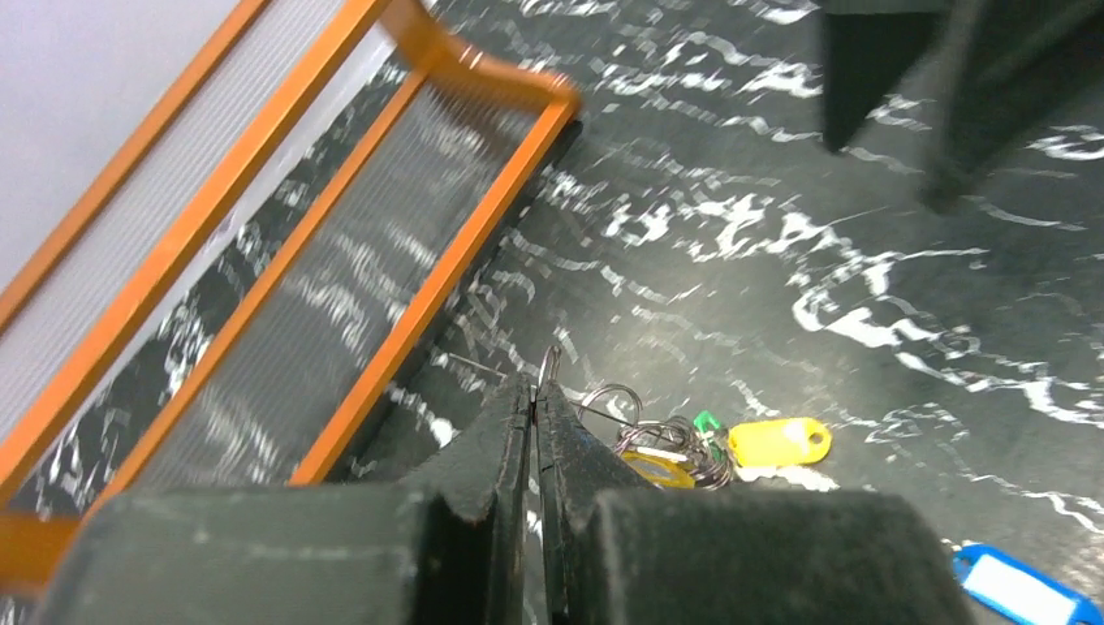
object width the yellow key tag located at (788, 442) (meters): 0.022
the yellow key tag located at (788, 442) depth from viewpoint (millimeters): 277
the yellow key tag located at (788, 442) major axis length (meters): 0.047
